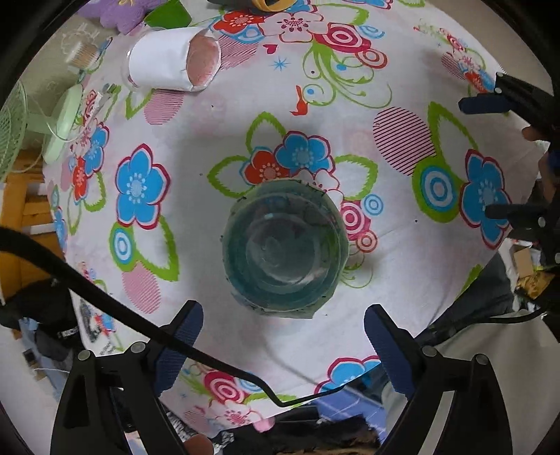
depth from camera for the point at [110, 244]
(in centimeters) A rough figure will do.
Approximately 19 cm.
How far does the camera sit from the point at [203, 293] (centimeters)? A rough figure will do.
Somewhere near 18 cm.
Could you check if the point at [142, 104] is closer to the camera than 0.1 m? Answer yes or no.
No.
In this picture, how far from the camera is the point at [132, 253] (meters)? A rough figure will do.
Maybe 0.19 m.
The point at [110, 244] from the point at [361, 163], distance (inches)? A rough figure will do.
I'd say 11 in.
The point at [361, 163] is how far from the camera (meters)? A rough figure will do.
The camera is 0.15 m from the point at [361, 163].
